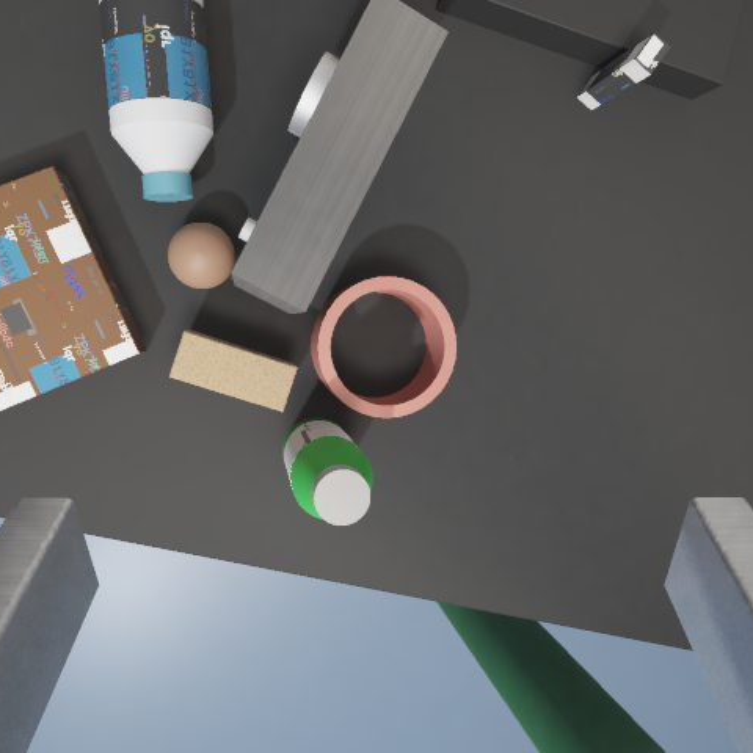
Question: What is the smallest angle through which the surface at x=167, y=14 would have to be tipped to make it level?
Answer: 20°

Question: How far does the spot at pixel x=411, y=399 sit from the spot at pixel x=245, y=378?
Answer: 109 millimeters

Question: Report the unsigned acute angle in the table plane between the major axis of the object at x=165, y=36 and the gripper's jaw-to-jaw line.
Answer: 87°

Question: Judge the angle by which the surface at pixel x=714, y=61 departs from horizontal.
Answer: 0°

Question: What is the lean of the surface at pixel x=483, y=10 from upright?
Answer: 0°

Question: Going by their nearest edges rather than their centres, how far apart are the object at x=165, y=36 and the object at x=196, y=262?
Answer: 15 millimeters

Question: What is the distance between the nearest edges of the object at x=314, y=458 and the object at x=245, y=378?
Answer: 19 millimeters

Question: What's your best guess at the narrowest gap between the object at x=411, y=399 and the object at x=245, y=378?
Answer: 14 millimeters

